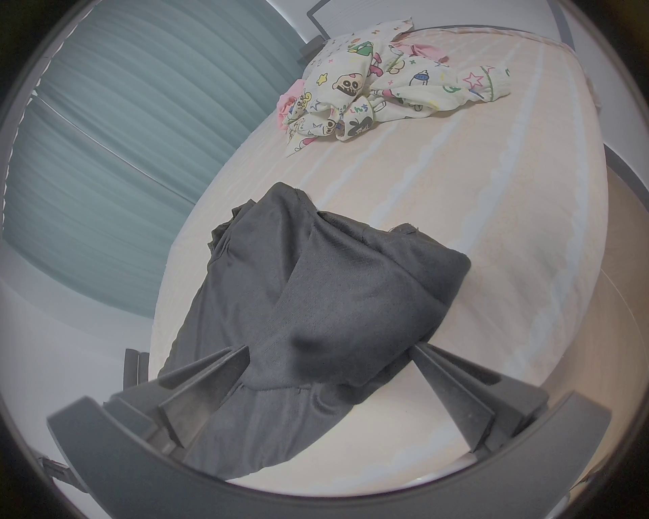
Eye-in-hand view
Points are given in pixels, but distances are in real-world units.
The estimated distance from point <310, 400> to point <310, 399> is 0.1 centimeters.
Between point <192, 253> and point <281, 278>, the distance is 49.9 centimeters.
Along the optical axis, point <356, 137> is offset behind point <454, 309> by 14.0 centimeters.
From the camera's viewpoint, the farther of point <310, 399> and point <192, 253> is point <192, 253>.
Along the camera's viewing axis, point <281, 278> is 17.1 centimeters out.
